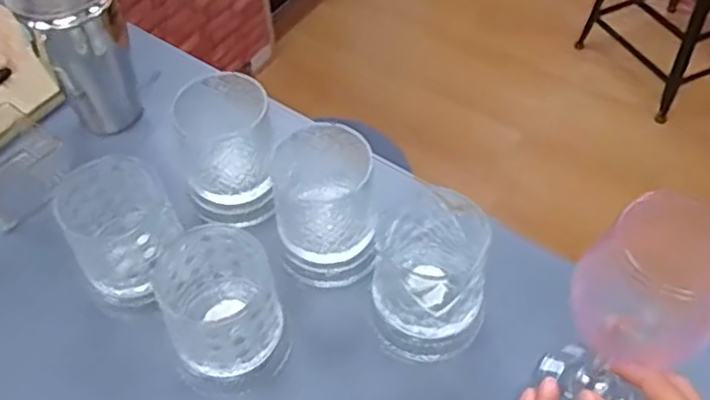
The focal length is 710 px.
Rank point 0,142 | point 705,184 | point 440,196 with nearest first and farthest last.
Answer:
point 440,196
point 0,142
point 705,184

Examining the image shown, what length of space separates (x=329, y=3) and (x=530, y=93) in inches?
27.25

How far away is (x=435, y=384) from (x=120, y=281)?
9.40 inches

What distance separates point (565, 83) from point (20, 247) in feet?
6.001

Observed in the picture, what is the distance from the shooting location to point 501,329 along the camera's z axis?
1.718ft

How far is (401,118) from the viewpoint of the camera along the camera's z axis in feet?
6.697

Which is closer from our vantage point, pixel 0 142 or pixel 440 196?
pixel 440 196

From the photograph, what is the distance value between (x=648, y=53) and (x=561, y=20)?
0.278m

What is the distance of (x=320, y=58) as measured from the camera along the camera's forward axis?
2.150 metres

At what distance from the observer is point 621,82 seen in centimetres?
213.5

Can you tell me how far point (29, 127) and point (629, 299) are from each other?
0.541 metres

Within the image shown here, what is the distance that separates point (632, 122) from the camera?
2.068 meters

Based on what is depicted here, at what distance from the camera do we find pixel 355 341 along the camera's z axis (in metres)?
0.539

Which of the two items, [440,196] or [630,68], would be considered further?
[630,68]

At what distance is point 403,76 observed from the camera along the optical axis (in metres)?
2.089

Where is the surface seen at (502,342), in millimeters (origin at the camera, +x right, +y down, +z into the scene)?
(108, 103, 523)

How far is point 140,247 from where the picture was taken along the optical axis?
0.493 m

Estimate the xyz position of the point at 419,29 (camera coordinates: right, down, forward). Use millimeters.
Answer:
(198, -521, 2147)

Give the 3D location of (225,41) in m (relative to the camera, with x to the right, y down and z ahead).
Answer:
(-0.377, -0.460, 2.041)

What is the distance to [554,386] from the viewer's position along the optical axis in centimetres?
49.4

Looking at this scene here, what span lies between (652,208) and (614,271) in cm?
3.8

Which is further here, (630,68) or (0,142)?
(630,68)

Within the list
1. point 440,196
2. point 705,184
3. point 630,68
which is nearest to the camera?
point 440,196
